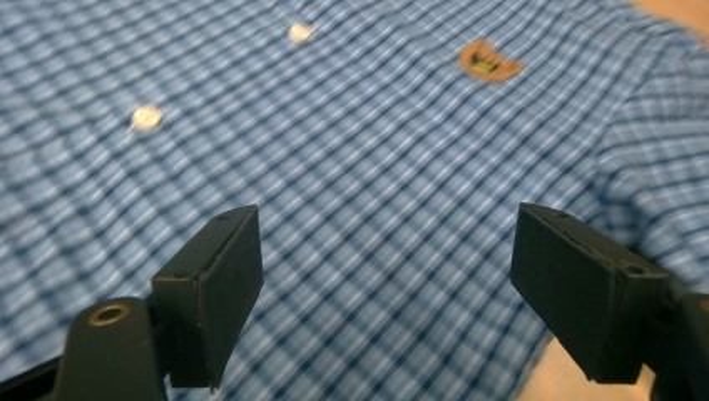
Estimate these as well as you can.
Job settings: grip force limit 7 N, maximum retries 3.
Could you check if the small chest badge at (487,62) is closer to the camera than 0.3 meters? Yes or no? yes
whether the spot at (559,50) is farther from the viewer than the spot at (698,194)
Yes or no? yes
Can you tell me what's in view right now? I see a blue and white checked garment, likely a shirt, spread out with pale buttons and a small tan patch on it, and my two dark gripper fingers in the foreground.
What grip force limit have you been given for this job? The grip force limit for this job is 7 N.
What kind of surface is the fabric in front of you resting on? It is resting on a plain, light tan surface.
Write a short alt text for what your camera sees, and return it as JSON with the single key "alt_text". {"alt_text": "Blue checked garment with pale buttons and a small tan patch, seen between two dark gripper fingers"}
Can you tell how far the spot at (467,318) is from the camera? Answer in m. 0.133 meters
